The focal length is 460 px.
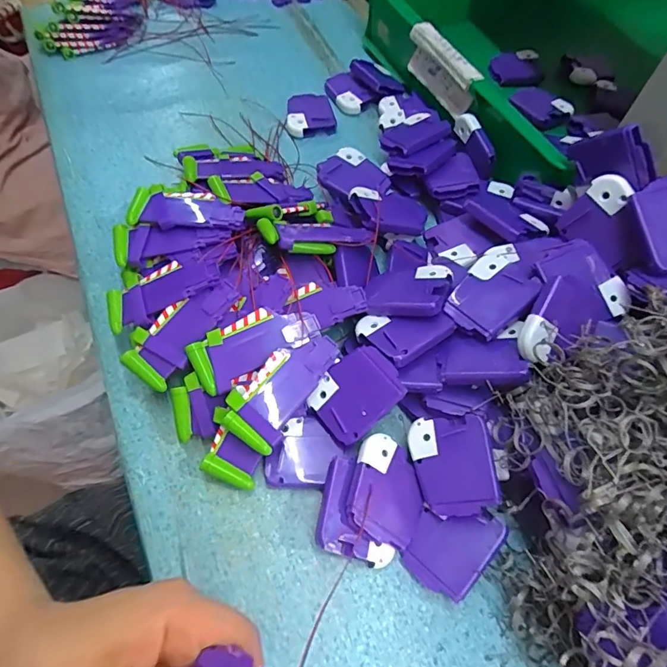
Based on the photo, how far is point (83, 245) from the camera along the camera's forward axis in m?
0.41

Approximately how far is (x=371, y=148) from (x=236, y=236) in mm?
205

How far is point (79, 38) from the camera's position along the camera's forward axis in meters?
0.54

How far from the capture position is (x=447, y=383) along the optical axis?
312 mm

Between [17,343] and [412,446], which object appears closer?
[412,446]

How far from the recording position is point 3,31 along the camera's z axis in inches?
44.79

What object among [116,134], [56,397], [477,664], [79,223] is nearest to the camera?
[477,664]

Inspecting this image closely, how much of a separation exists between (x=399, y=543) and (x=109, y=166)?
1.430ft

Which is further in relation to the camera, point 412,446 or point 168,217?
point 168,217

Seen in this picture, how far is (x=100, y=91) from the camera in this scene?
1.711ft

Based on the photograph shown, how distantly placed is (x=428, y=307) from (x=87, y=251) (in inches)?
11.88

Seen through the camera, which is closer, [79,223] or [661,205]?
[661,205]

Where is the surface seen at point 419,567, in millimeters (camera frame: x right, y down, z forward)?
(54, 146, 285)

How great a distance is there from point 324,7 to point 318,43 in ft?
0.27

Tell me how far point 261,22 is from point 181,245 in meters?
0.39

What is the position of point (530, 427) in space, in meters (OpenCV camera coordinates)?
(0.120, 0.057, 0.280)

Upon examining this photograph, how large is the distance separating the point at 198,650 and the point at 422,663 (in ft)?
0.48

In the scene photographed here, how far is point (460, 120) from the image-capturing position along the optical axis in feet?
1.44

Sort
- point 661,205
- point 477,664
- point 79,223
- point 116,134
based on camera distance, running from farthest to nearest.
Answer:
point 116,134, point 79,223, point 661,205, point 477,664

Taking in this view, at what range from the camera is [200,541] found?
0.30 meters

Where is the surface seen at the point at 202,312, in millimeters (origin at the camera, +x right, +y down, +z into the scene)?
(-94, -15, 327)

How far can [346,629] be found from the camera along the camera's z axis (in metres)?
0.28

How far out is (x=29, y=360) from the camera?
76.7cm
